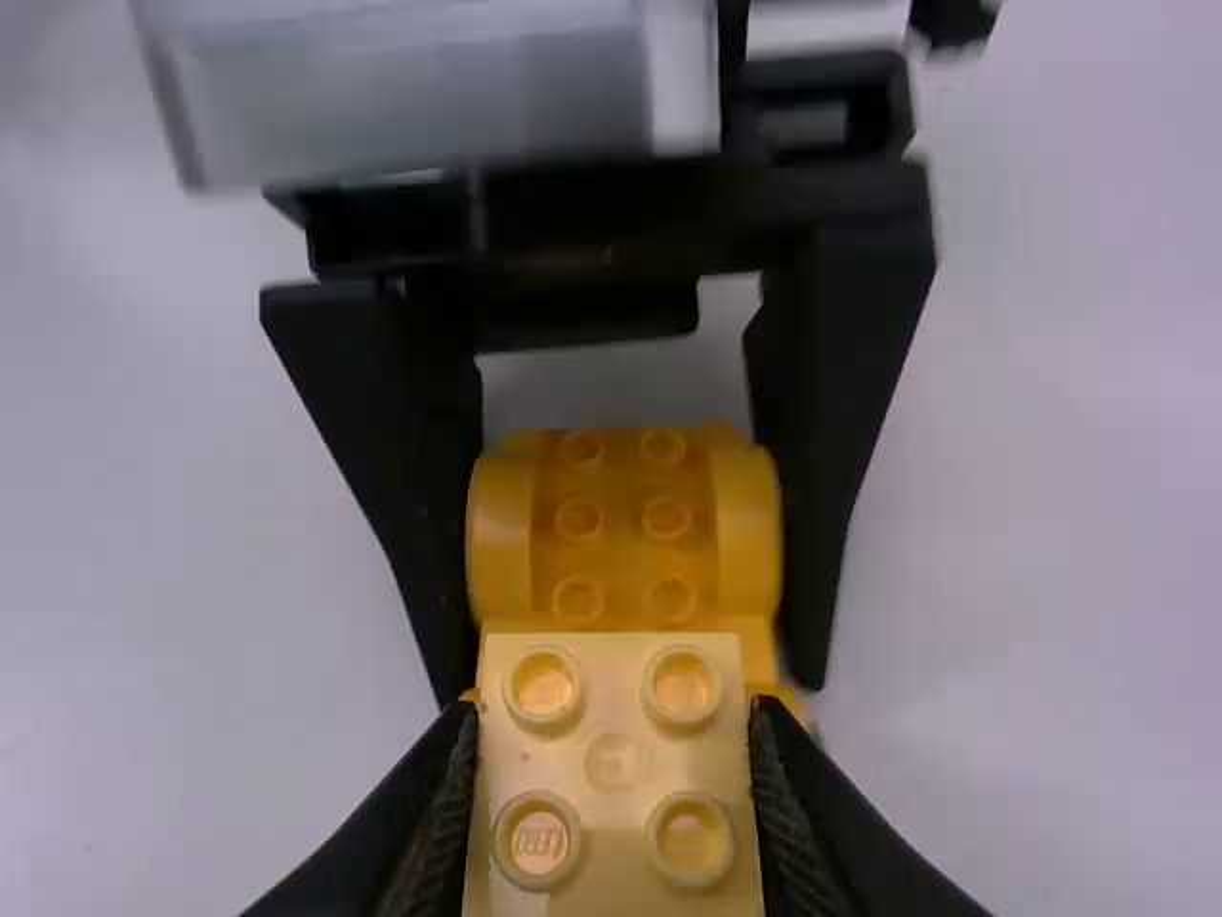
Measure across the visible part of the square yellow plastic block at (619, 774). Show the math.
Actual size ≈ 3.2 cm
Edge pixels: (480, 774), (749, 774)
Apparent size = 749 − 480 = 269 px
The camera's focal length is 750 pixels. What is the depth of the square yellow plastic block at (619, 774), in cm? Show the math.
Distance from the camera = focal length × actual size ÷ apparent size = 750 × 3.2 ÷ 269 = 8.9 cm
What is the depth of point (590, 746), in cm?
9.0
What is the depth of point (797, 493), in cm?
12.4
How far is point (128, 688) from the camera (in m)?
0.15
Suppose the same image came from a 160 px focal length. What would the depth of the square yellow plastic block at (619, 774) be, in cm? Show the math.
Distance from the camera = focal length × actual size ÷ apparent size = 160 × 3.2 ÷ 269 = 1.9 cm
